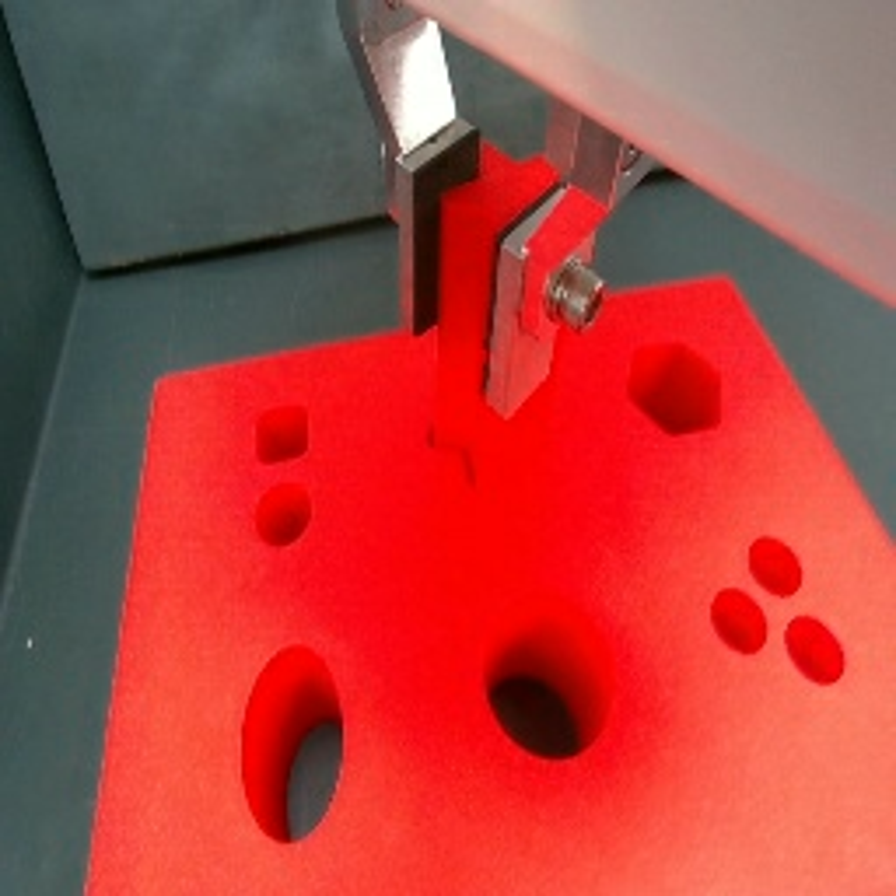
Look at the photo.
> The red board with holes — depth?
15.2 cm.
